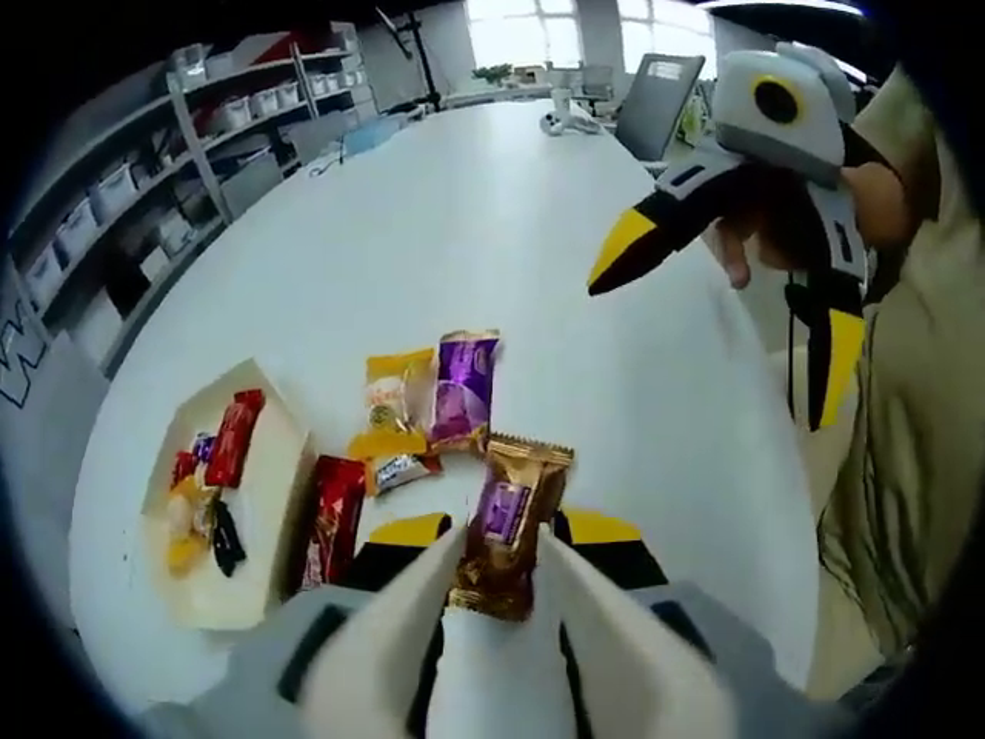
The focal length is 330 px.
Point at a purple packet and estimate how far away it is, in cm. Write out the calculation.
Location: (464, 399)
Edge pixels: (437, 387), (492, 392)
Apparent size = sqrt((492 - 437)**2 + (392 - 387)**2) = 55 px
Real size ~ 3.0 cm
Distance from the camera = focal length * real size / apparent size = 330 * 3.0 / 55 = 18.0 cm
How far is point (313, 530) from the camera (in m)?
0.133
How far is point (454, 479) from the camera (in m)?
0.158
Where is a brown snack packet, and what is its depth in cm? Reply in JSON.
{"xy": [528, 470], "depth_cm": 14.1}
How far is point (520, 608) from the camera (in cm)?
11.2
